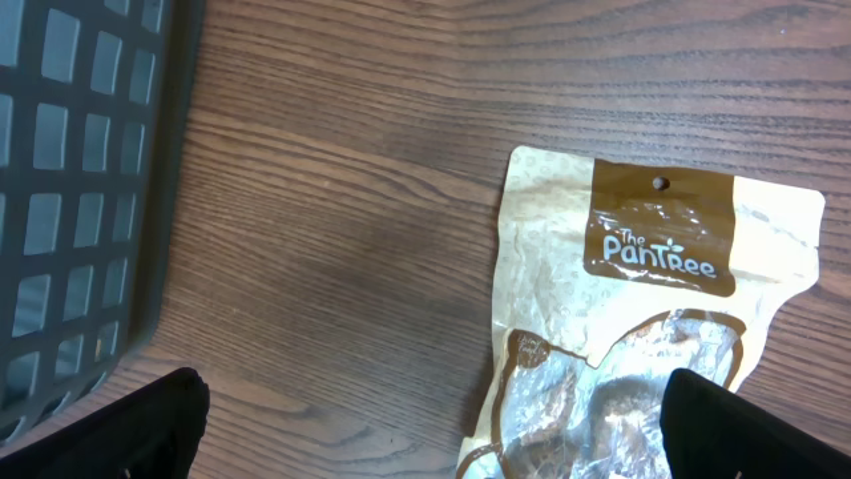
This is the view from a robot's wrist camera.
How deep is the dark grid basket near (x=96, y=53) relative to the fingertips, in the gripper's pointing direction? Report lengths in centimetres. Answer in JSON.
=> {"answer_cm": 13.1}
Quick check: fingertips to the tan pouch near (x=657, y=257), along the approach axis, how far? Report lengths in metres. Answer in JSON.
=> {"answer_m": 0.113}
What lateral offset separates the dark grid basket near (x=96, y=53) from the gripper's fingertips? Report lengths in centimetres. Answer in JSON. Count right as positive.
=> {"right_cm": -14.3}
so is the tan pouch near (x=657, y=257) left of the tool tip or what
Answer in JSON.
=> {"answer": false}
